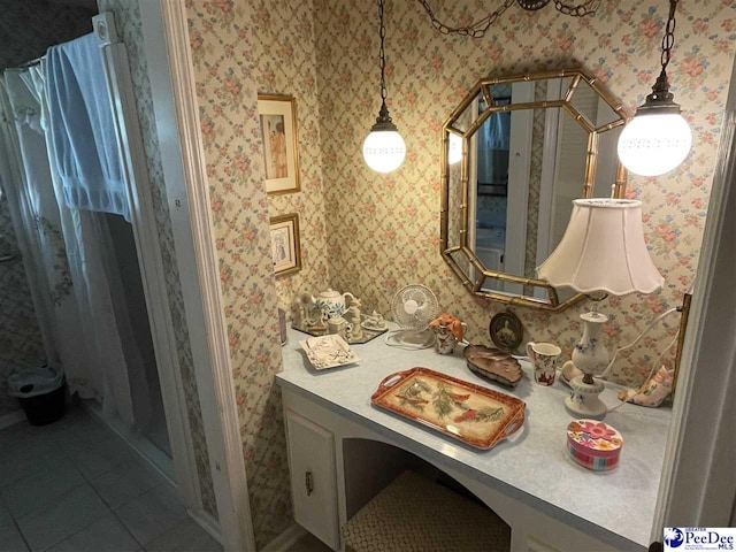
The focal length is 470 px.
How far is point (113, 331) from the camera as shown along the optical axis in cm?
235

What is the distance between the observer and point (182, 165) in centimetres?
134

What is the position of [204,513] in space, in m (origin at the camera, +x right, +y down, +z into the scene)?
(-0.71, 1.03, 2.02)

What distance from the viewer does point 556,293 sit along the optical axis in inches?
61.2

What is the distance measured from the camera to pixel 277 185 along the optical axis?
1913 mm

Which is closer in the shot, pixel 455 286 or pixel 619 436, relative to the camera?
pixel 619 436

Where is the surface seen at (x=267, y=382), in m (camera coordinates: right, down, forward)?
(-0.36, 0.38, 1.67)

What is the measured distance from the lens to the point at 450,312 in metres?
1.85

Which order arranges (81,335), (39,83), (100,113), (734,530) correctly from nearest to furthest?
(734,530)
(100,113)
(39,83)
(81,335)

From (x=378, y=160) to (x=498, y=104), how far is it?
0.44 metres

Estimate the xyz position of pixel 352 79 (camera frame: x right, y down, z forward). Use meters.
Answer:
(-0.06, -0.79, 1.88)

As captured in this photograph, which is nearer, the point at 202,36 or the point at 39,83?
the point at 202,36

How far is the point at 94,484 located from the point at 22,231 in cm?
145

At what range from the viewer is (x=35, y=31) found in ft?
8.07

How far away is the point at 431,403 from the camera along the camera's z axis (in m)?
1.42

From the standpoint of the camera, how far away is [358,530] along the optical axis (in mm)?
1538

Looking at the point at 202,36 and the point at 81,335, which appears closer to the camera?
the point at 202,36

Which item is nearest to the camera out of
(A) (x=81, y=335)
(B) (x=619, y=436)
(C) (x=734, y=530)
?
(C) (x=734, y=530)

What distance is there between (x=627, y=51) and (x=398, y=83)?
0.77 meters

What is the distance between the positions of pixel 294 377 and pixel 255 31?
1.28 meters

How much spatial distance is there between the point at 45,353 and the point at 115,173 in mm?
1734

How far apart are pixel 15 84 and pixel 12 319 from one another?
1.31 metres

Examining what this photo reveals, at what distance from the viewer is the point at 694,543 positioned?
0.78m
